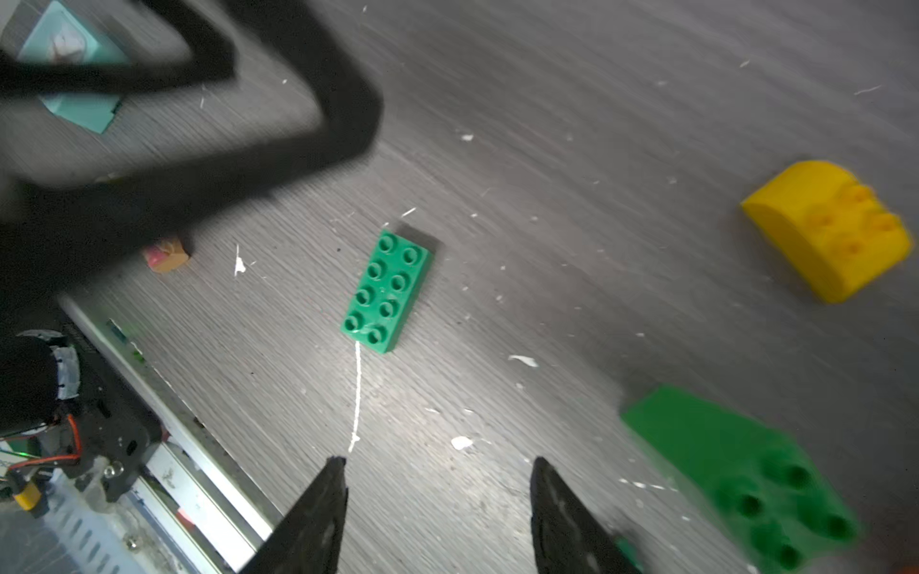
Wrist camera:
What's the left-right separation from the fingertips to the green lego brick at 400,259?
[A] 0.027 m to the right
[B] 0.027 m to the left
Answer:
B
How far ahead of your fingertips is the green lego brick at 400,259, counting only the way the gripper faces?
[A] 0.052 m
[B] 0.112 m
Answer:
B
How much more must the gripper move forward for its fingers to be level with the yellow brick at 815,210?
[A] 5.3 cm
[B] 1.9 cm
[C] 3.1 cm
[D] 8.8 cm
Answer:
D
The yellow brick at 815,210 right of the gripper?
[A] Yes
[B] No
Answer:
A
